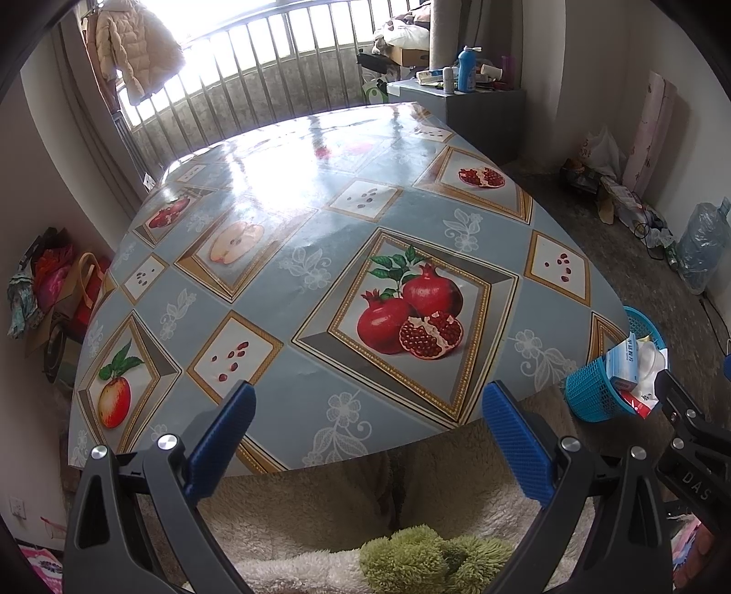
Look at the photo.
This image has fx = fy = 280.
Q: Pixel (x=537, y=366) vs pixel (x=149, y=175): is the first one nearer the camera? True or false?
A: true
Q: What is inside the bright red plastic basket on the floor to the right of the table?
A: The basket is blue, not red, and it holds a small box and some crumpled packaging.
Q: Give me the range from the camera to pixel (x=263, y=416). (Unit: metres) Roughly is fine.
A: around 0.17 m
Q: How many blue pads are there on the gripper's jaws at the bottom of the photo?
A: Two
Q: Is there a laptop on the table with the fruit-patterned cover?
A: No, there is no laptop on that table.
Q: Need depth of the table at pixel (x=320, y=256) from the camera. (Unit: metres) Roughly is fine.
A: around 0.25 m
